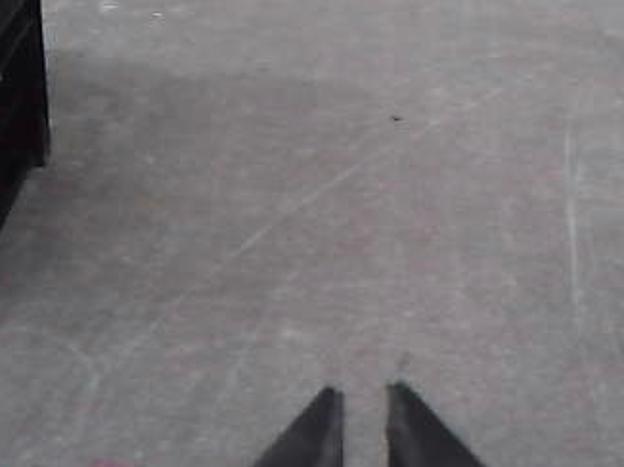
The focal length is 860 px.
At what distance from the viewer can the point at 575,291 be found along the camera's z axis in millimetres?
348

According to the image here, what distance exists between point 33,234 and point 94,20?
21.0 cm

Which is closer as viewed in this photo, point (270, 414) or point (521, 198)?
point (270, 414)

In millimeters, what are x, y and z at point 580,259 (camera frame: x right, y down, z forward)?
(116, 11, 368)

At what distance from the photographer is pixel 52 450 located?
10.08 inches

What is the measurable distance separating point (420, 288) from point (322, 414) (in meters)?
0.228

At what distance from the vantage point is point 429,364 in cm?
30.3

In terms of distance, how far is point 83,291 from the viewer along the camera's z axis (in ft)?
1.030

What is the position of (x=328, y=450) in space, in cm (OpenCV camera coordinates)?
(0.2, 2.6, 10.4)

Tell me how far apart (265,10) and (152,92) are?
0.143 metres

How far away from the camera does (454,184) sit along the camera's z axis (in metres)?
0.406

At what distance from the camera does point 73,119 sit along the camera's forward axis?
1.350 ft

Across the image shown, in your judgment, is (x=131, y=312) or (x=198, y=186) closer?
(x=131, y=312)

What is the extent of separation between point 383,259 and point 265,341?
0.070 metres

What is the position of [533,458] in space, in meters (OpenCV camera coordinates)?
(0.070, 0.071, 0.274)

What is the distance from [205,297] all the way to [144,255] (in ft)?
0.109

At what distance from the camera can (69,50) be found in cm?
47.1

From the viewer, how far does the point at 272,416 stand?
0.906 ft

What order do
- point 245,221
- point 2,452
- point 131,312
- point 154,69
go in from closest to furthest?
1. point 2,452
2. point 131,312
3. point 245,221
4. point 154,69

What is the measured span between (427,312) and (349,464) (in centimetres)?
8.0

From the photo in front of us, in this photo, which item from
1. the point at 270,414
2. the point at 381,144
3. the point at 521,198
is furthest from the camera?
the point at 381,144

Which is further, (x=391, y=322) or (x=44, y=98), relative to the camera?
(x=44, y=98)

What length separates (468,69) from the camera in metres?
0.519
